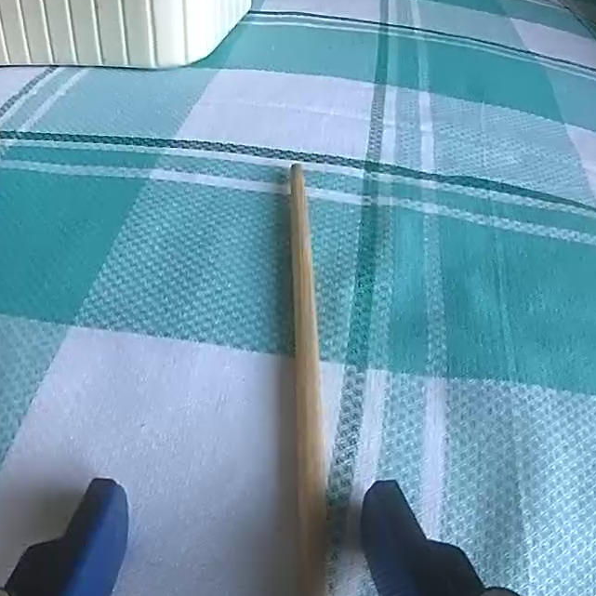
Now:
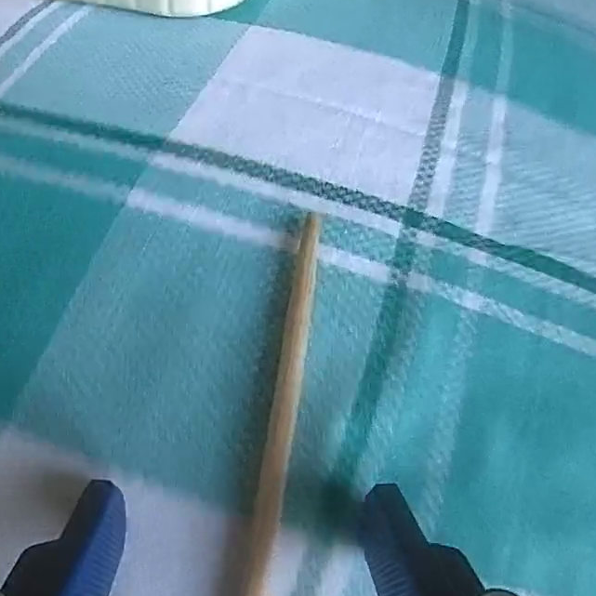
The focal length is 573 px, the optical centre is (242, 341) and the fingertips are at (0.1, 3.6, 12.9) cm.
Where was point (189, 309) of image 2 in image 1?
[214, 233]
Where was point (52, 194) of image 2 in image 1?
[87, 180]
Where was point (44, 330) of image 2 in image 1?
[96, 261]
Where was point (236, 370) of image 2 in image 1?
[260, 265]
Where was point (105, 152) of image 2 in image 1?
[125, 151]
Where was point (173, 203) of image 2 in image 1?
[186, 174]
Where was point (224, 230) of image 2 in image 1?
[230, 185]
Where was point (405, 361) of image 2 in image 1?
[389, 246]
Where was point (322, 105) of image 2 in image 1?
[287, 108]
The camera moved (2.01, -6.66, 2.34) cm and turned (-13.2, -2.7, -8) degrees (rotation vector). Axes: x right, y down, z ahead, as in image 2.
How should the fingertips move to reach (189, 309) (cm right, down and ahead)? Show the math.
In image 1: (214, 233)
Lens distortion: small
Without the rotation = (214, 233) rotated by (13.2, 2.7, 8) degrees = (266, 87)
Shift in y = 87 − 309 = -222 px
Pixels from centre = 87 − 341 = -254 px
Depth = (focal length × move down − pixels from centre × move ahead) ÷ shift = (573 × (-6.66) − (-254) × 2.34) ÷ (-222) = (-3816.18 − (-594.36)) ÷ (-222) = -3221.82 ÷ (-222) = 14.5 cm
Right of the camera = (x − centre x) × depth ÷ focal length = (189 − 242) × 14.5 ÷ 573 = -1.3 cm
Down from the camera = (y − centre y) × depth ÷ focal length = (309 − 341) × 14.5 ÷ 573 = -0.8 cm
Offset = (right, down, depth) − fingertips = (-1.3, -0.8, 14.5) − (0.1, 3.6, 12.9) = (-1.4, -4.4, 1.6) cm
Between the fingers? no
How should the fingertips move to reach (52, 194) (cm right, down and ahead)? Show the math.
In image 1: (87, 180)
Lens distortion: noticeable, but triangulation still works here
Without the rotation = (87, 180) rotated by (13.2, 2.7, 8) degrees = (137, 7)
Shift in y = 7 − 194 = -187 px
Pixels from centre = 7 − 341 = -334 px
Depth = (focal length × move down − pixels from centre × move ahead) ÷ shift = (573 × (-6.66) − (-334) × 2.34) ÷ (-187) = (-3816.18 − (-781.56)) ÷ (-187) = -3034.62 ÷ (-187) = 16.2 cm
Right of the camera ≈ -5.7 cm
Down from the camera ≈ -4.5 cm
Offset = (right, down, depth) − fingertips = (-5.7, -4.5, 16.2) − (0.1, 3.6, 12.9) = (-5.8, -8.1, 3.3) cm
Between the fingers? no
